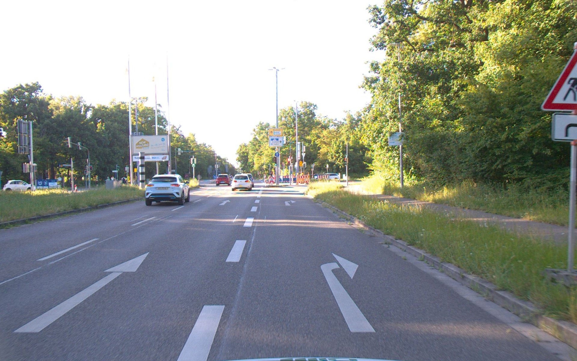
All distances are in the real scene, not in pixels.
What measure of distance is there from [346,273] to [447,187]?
17.1m

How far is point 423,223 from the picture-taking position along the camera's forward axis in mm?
11396

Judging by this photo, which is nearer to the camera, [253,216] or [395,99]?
[253,216]

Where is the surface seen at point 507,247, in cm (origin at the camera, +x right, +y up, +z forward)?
(329, -103, 746)

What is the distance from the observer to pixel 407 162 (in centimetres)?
3011

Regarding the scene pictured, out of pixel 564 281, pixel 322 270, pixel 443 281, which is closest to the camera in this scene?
pixel 564 281

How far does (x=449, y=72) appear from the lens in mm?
27345

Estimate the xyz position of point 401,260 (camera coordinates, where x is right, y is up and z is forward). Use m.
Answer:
(2.03, -1.47, 9.12)

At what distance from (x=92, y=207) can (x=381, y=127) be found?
1907cm

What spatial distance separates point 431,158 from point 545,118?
7.70 m

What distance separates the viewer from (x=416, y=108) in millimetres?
28385

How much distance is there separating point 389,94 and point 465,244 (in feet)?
68.1

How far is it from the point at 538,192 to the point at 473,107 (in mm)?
3975

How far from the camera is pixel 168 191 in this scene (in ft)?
75.5

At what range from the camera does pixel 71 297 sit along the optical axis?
248 inches

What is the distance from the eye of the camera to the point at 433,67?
26.9 m

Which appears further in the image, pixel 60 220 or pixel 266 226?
pixel 60 220

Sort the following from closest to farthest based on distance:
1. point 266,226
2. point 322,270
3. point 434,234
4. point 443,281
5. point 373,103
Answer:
point 443,281 < point 322,270 < point 434,234 < point 266,226 < point 373,103

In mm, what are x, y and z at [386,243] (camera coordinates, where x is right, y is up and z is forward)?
(2189, -1465, 11364)

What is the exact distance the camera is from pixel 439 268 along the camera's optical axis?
8240mm

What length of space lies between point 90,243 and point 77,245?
402mm

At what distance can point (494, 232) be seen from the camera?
380 inches

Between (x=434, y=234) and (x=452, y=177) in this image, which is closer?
(x=434, y=234)
